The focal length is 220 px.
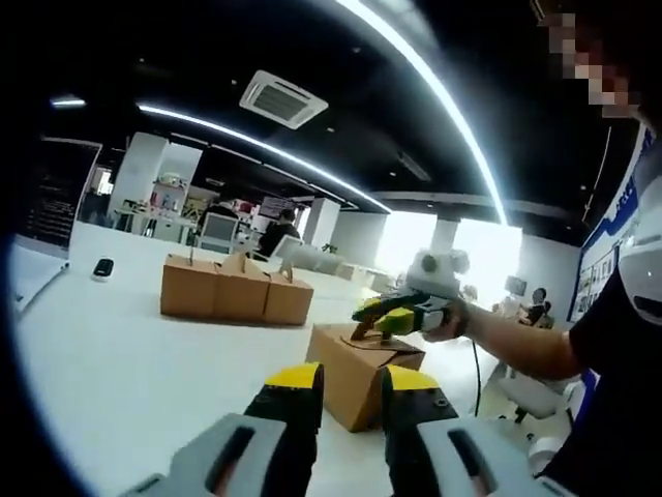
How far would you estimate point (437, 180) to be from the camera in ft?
11.47

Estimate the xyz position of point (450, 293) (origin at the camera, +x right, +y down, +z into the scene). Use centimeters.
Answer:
(14.6, 3.8, 28.6)

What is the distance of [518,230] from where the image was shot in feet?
10.88

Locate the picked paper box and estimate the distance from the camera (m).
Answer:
[357,373], 0.182 m

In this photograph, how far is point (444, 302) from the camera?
0.28 meters

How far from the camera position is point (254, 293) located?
36.4cm

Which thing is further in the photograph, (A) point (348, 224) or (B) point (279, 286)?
(A) point (348, 224)

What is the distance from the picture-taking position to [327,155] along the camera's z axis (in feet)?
11.85

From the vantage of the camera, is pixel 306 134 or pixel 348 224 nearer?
pixel 306 134

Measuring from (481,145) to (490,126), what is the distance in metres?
0.32

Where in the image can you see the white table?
[124,383]

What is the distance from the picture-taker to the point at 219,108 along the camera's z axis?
2.19 meters

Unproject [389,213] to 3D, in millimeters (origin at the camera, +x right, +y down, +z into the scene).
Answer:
(1083, -1379, 5516)

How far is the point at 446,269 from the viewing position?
0.29 m

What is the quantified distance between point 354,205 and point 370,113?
11.792ft

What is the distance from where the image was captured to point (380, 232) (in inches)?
216.41

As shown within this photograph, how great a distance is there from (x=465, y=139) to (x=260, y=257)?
8.941 feet

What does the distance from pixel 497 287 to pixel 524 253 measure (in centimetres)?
89.5

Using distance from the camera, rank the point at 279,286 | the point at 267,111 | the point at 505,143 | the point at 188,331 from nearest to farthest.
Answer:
1. the point at 188,331
2. the point at 279,286
3. the point at 505,143
4. the point at 267,111
